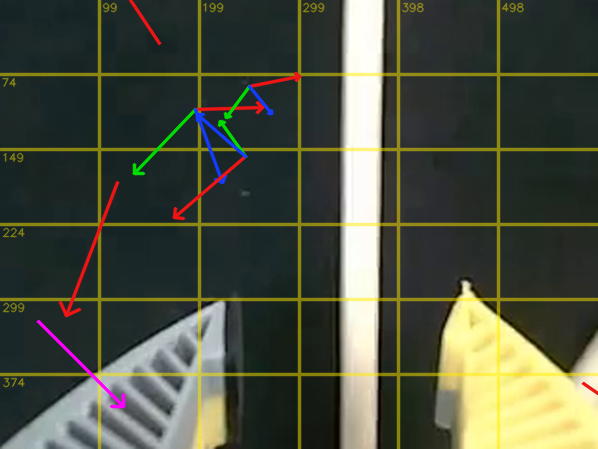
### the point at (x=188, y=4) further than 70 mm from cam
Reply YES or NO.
YES

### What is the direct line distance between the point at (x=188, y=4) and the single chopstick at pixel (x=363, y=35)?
28 mm

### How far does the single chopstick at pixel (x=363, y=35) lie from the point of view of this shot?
137 mm

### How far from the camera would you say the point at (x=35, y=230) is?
138 mm

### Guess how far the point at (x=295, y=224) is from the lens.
142 mm

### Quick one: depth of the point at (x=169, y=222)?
140 mm

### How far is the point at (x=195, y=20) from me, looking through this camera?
134 mm

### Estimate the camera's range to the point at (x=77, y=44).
133 mm

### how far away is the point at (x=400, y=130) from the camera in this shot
141 mm

